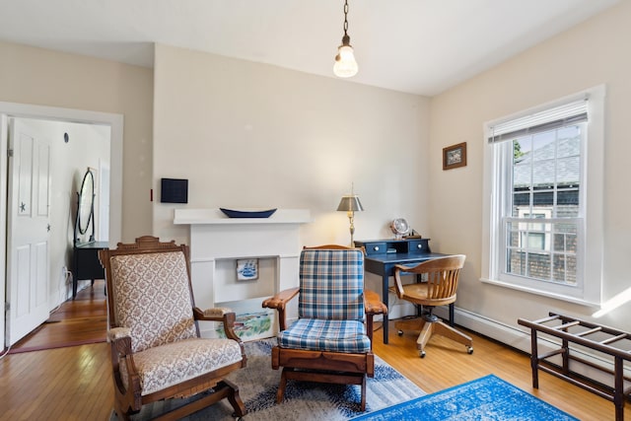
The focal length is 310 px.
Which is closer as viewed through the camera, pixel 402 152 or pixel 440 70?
pixel 440 70

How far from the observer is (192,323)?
2133 millimetres

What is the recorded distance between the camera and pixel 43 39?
2629mm

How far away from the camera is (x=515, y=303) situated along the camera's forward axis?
283 centimetres

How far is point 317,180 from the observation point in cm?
332

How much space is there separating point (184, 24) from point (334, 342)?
2.63 metres

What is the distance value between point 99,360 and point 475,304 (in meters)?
3.55

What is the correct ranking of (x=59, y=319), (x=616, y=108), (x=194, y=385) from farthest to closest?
(x=59, y=319), (x=616, y=108), (x=194, y=385)

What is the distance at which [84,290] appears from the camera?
476 cm

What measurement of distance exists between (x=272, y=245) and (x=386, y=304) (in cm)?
125

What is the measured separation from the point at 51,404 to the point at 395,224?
3260 mm

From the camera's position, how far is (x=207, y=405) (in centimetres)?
182

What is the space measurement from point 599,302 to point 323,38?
293 cm

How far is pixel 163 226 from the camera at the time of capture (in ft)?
9.00

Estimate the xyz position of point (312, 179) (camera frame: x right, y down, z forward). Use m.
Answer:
(-0.04, -0.33, 3.29)

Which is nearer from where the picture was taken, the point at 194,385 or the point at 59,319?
the point at 194,385

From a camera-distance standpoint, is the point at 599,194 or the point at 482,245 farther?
the point at 482,245

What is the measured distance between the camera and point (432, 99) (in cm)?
389

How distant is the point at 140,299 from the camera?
78.3 inches

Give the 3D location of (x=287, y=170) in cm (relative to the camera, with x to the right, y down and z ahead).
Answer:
(-29, -42, 318)

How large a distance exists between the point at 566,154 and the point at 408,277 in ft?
6.41

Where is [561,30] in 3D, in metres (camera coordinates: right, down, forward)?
(1.97, -1.44, 2.47)

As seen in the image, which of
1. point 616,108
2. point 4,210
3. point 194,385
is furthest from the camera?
point 4,210
